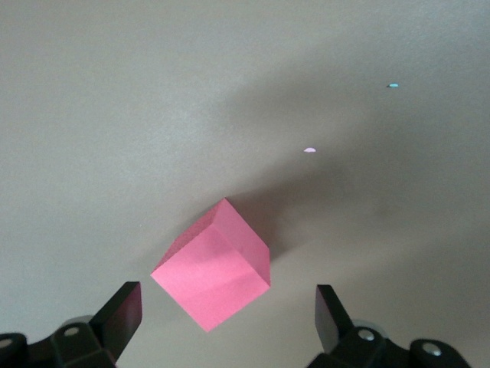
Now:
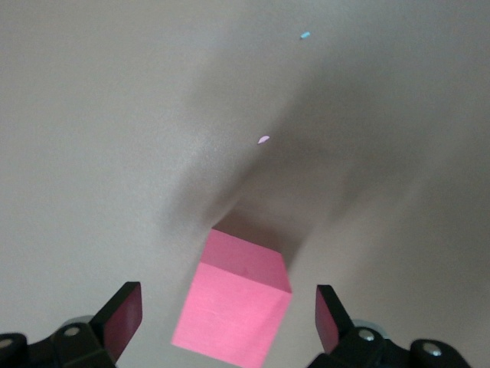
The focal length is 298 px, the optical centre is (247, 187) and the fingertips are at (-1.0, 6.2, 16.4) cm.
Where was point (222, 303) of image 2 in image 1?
[211, 265]
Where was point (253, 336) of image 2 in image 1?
[219, 303]
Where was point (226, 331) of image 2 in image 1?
[200, 288]
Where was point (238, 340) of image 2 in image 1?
[206, 300]
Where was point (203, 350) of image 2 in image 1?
[172, 293]
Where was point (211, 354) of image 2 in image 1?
[178, 300]
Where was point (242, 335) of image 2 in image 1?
[211, 297]
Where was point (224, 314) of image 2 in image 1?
[207, 275]
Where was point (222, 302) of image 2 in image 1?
[211, 264]
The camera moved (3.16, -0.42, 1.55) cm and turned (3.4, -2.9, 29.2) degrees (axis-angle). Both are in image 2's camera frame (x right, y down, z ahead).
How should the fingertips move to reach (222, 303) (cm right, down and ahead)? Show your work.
Same point in image 1: (211, 265)
Lens distortion: small
Corrected for the turn = (211, 265) rotated by (-3.4, 2.9, -29.2) degrees = (273, 287)
Disparity in x = 273 − 222 = 51 px
Pixels from centre = 273 − 247 = 26 px
Depth = (focal length × move right − pixels from centre × move ahead) ÷ disparity = (298 × 3.16 − 26 × 1.55) ÷ 51 = (941.68 − 40.3) ÷ 51 = 901.38 ÷ 51 = 17.7 cm
Right of the camera = (x − centre x) × depth ÷ focal length = (222 − 247) × 17.7 ÷ 298 = -1.5 cm
Down from the camera = (y − centre y) × depth ÷ focal length = (303 − 187) × 17.7 ÷ 298 = 6.9 cm
From the fingertips = (right, down, depth) − fingertips = (-1.5, 6.9, 17.7) − (-1.0, 6.2, 16.4) = (-0.5, 0.7, 1.3) cm
Would the fingertips close on that exact spot? maybe
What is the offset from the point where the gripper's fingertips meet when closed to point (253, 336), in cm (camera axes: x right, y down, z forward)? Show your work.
Same point in image 1: (219, 303)
Lens distortion: small
Corrected for the turn = (219, 303) rotated by (-3.4, 2.9, -29.2) degrees = (299, 318)
Disparity in x = 299 − 253 = 46 px
Pixels from centre = 299 − 247 = 52 px
Depth = (focal length × move right − pixels from centre × move ahead) ÷ disparity = (298 × 3.16 − 52 × 1.55) ÷ 46 = (941.68 − 80.6) ÷ 46 = 861.08 ÷ 46 = 18.7 cm
Right of the camera ≈ 0.4 cm
Down from the camera ≈ 9.5 cm
From the fingertips = (right, down, depth) − fingertips = (0.4, 9.5, 18.7) − (-1.0, 6.2, 16.4) = (1.4, 3.3, 2.3) cm
Would the fingertips close on that exact spot? no
